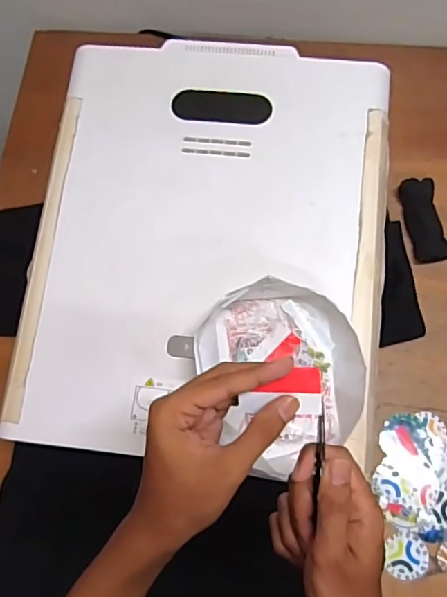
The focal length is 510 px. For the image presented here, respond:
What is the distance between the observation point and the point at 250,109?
64.4cm

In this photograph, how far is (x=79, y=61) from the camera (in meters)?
0.682

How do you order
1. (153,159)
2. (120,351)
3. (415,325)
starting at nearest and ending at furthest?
1. (120,351)
2. (153,159)
3. (415,325)

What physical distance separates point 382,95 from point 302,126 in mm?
107

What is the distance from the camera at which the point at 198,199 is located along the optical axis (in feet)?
2.002

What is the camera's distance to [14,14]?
6.086 ft

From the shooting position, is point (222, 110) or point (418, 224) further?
point (418, 224)

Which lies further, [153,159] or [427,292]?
[427,292]

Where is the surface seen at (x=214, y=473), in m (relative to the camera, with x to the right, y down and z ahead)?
(-0.006, 0.114, 0.332)

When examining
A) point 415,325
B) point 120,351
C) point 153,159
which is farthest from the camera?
point 415,325

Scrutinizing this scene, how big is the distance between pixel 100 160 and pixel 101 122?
0.054 m

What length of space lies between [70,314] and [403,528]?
49.6 centimetres

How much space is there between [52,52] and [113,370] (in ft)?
2.089

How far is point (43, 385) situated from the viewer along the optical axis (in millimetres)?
561

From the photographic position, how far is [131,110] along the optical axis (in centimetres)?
64.4

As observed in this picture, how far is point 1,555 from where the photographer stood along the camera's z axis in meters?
0.649

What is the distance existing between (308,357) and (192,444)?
236 millimetres

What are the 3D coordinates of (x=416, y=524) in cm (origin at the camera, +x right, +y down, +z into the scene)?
(24.8, 29.0, 65.5)

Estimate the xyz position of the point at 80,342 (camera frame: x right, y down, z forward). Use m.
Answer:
(-0.160, 0.049, 0.570)

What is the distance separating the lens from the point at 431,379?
2.328 ft

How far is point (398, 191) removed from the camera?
2.549 feet

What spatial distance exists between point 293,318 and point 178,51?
379 mm

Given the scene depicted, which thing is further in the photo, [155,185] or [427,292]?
[427,292]
